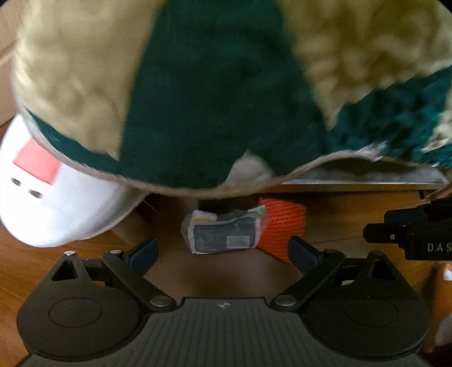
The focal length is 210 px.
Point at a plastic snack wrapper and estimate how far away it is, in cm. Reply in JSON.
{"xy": [206, 232], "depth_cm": 27.4}
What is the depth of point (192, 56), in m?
0.07
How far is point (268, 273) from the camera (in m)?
0.30
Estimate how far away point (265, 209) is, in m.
0.31
